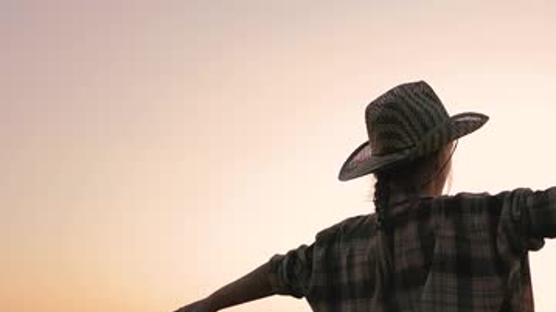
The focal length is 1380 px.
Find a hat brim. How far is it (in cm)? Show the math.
Location: (413, 152)
Endpoints: (339, 174), (486, 117)
Size in pixels = √((486 - 339)² + (174 - 117)²) = 158 px
Real size ≈ 37.3 cm
Depth = focal length × real size / size in pixels = 1380 × 37.3 / 158 = 325.8 cm
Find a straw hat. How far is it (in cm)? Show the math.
Location: (406, 129)
Endpoints: (339, 171), (485, 115)
Size in pixels = √((485 - 339)² + (171 - 115)²) = 156 px
Real size ≈ 36.3 cm
Depth = focal length × real size / size in pixels = 1380 × 36.3 / 156 = 321.1 cm
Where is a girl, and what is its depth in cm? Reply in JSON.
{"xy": [429, 273], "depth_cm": 299.3}
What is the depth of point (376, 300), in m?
3.095
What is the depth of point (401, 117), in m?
3.185
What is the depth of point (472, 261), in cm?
295.0
